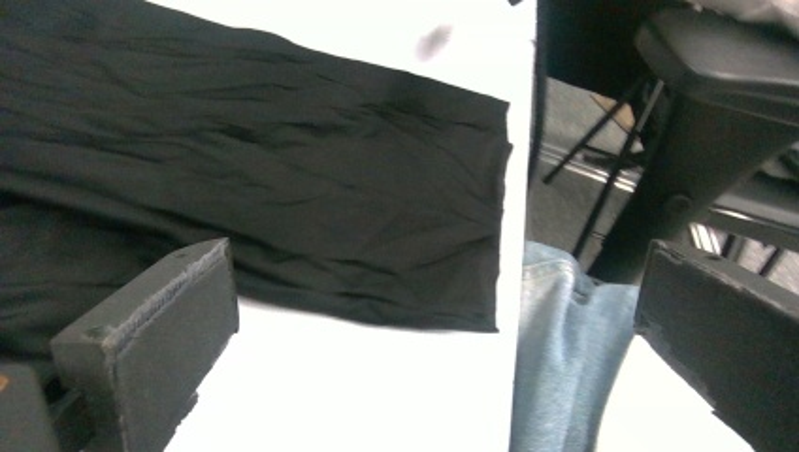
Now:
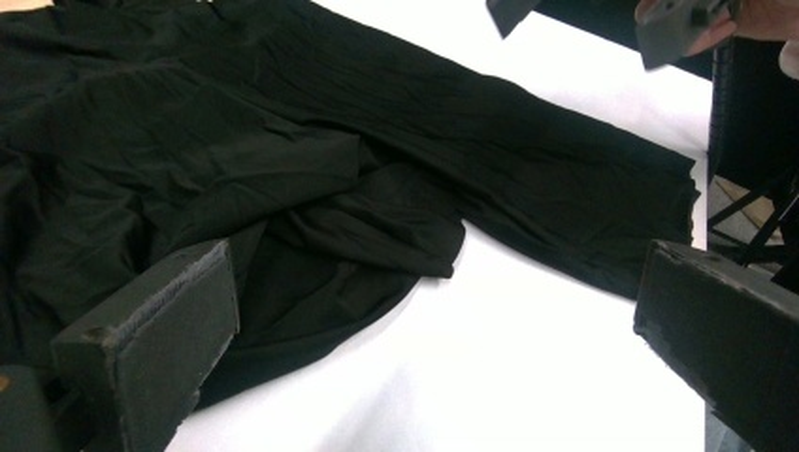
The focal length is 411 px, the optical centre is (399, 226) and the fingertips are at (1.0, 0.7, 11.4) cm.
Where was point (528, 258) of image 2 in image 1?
[264, 305]
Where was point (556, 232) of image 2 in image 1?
[305, 255]
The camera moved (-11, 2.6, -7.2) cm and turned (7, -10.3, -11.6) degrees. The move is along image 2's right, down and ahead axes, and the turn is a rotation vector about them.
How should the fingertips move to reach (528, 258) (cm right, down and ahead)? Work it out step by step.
Match in image 1: (264, 305)
Lens distortion: small
Corrected for the turn = (264, 305) rotated by (-7, 10.3, 11.6) degrees = (322, 332)
Parallax in x = 322 - 528 = -206 px
Pixels from centre = 322 - 399 = -77 px
Depth = (focal length × move right - pixels from centre × move ahead) / parallax = (411 × (-11) - (-77) × (-7.2)) / (-206) = (-4521 - 554.4) / (-206) = -5075.4 / (-206) = 24.6 cm
Right of the camera = (x - centre x) × depth / focal length = (528 - 399) × 24.6 / 411 = 7.7 cm
Down from the camera = (y - centre y) × depth / focal length = (258 - 226) × 24.6 / 411 = 1.9 cm
Offset = (right, down, depth) - fingertips = (7.7, 1.9, 24.6) - (1.0, 0.7, 11.4) = (6.7, 1.2, 13.2) cm
Is that point where the fingertips would close? no
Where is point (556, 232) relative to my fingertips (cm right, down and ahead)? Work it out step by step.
Match in image 1: (305, 255)
Lens distortion: small
Corrected for the turn = (305, 255) rotated by (-7, 10.3, 11.6) degrees = (370, 293)
Parallax in x = 370 - 556 = -186 px
Pixels from centre = 370 - 399 = -29 px
Depth = (focal length × move right - pixels from centre × move ahead) / parallax = (411 × (-11) - (-29) × (-7.2)) / (-186) = (-4521 - 208.8) / (-186) = -4729.8 / (-186) = 25.4 cm
Right of the camera = (x - centre x) × depth / focal length = (556 - 399) × 25.4 / 411 = 9.7 cm
Down from the camera = (y - centre y) × depth / focal length = (232 - 226) × 25.4 / 411 = 0.4 cm
Offset = (right, down, depth) - fingertips = (9.7, 0.4, 25.4) - (1.0, 0.7, 11.4) = (8.7, -0.3, 14.0) cm
Is that point where the fingertips would close? no
